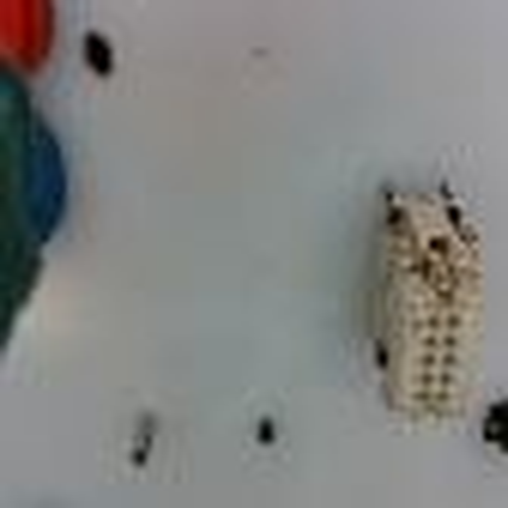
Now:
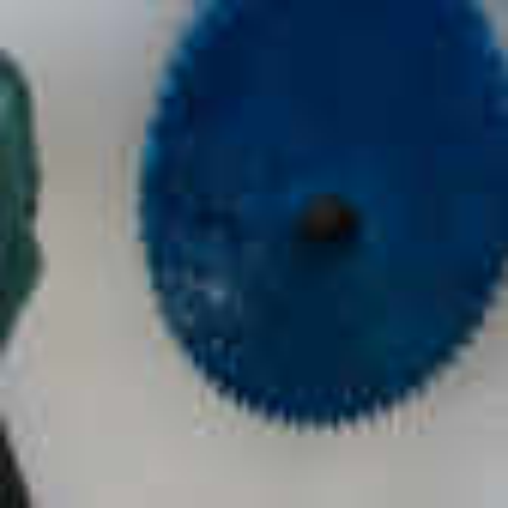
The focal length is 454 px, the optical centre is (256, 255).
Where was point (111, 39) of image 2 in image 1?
out of view
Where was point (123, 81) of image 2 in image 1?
out of view
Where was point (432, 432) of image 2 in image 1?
out of view
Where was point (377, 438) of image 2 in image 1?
out of view
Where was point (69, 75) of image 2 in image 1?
out of view
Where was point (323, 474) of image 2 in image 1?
out of view
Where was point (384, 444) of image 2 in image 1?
out of view
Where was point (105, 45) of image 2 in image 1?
out of view
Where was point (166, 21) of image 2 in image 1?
out of view
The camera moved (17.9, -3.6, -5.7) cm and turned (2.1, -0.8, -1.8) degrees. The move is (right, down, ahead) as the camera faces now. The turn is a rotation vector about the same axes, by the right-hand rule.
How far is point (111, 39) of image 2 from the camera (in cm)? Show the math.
In image 1: out of view, so can't triangulate
Depth ≈ 24.9 cm
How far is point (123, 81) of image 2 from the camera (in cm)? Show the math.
In image 1: out of view, so can't triangulate
Depth ≈ 25.6 cm
